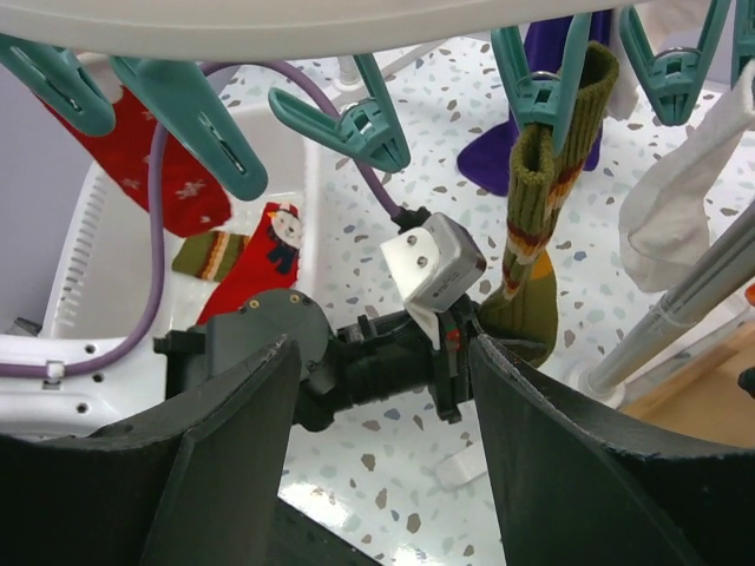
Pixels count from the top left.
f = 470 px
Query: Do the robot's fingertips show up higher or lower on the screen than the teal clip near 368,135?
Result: Lower
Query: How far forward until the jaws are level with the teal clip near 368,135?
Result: Approx. 0.072 m
